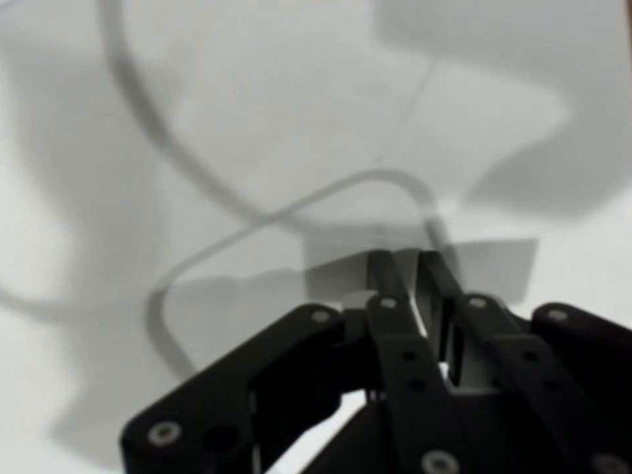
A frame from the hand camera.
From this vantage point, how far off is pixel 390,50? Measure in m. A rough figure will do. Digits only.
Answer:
0.13
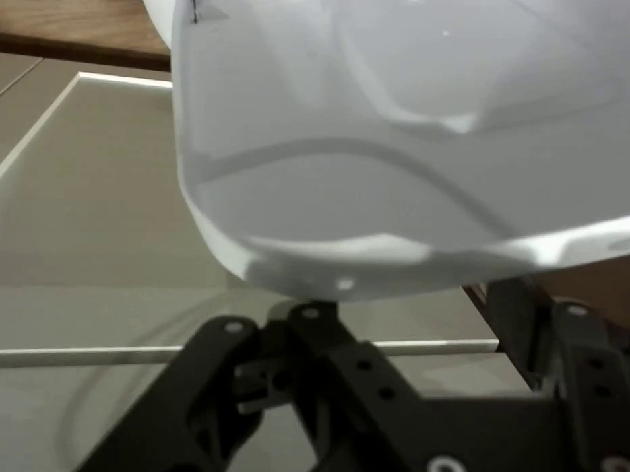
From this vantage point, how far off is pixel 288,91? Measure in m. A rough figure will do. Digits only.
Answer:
0.21
